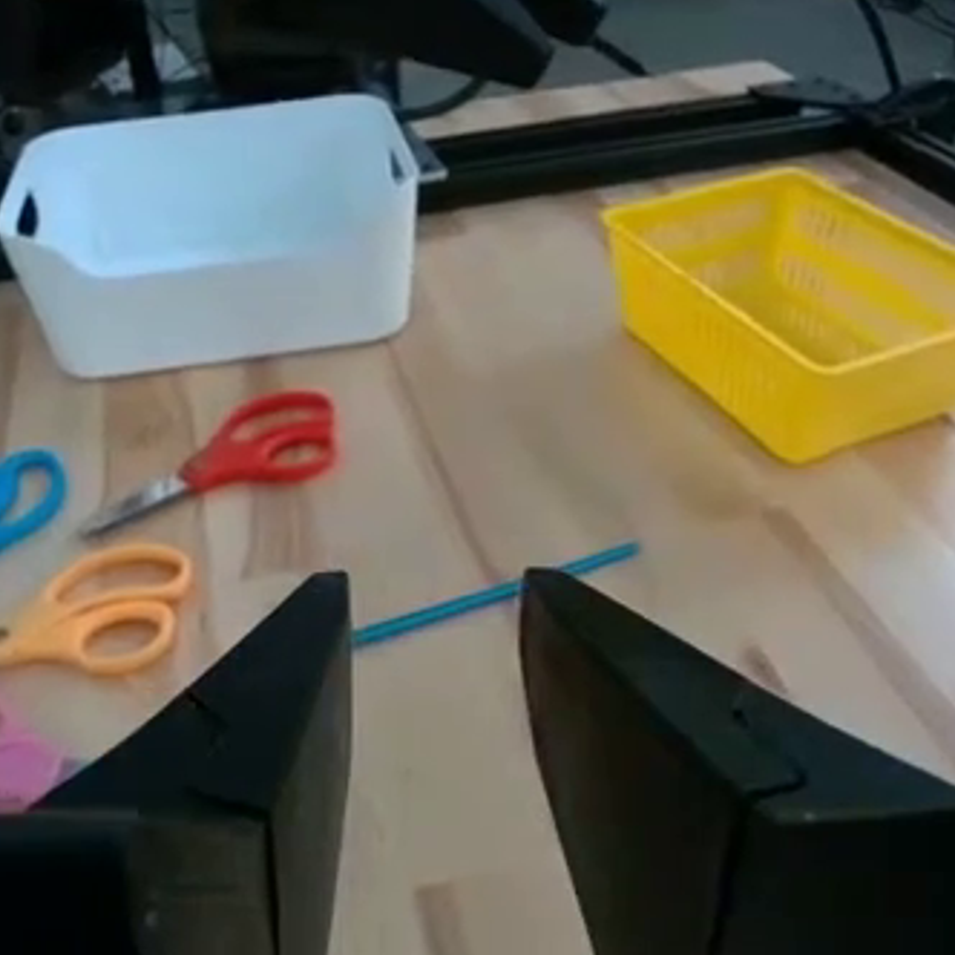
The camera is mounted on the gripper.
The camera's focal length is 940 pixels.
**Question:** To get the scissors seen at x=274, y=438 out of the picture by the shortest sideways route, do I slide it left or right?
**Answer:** Left

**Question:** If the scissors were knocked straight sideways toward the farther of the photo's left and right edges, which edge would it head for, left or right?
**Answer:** Right

